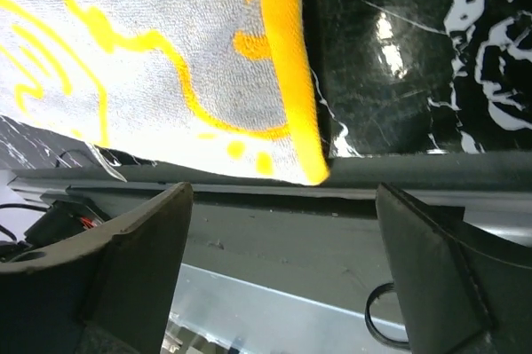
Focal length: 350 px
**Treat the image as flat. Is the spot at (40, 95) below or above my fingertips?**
above

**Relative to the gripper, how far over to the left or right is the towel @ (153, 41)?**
2.5 inches left

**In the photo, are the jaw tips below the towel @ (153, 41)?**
yes

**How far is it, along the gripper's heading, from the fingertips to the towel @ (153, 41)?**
2.6 inches

